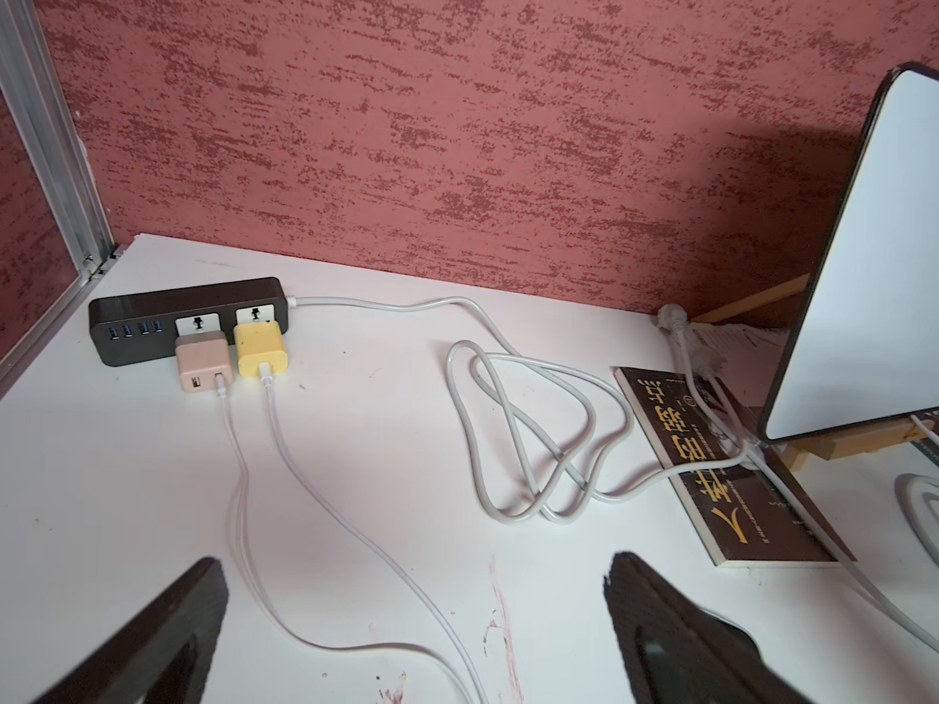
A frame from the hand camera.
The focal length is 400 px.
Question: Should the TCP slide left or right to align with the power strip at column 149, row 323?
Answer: left

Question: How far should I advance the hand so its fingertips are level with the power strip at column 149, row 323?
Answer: 9.7 inches

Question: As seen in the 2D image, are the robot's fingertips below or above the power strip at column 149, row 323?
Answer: below

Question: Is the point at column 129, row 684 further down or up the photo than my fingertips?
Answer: down

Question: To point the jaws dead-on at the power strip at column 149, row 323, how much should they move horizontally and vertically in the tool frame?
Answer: 8.9 inches to the left, then 1.8 inches down

